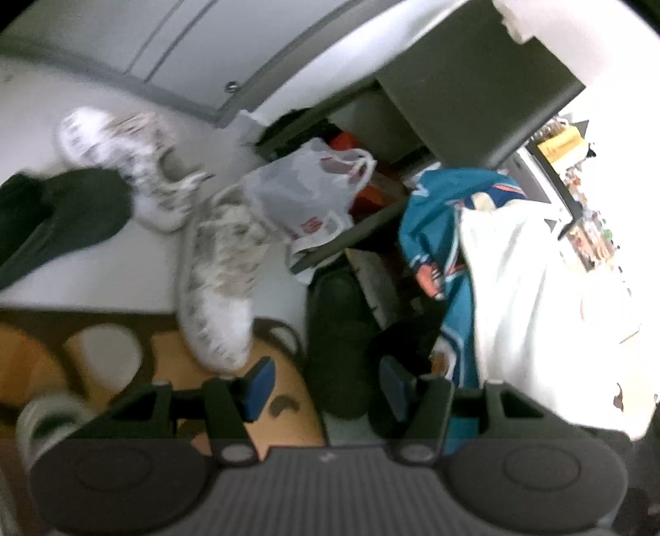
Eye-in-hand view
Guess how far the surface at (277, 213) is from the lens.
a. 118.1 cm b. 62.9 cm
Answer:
b.
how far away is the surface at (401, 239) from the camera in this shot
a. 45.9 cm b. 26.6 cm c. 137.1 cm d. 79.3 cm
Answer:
a.
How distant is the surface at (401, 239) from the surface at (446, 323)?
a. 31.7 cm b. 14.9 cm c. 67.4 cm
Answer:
b.
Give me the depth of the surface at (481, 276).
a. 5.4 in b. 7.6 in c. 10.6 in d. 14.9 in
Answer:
d.
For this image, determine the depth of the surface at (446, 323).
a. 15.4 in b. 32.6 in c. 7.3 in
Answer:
a.
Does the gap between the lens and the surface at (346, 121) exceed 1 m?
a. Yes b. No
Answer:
b.
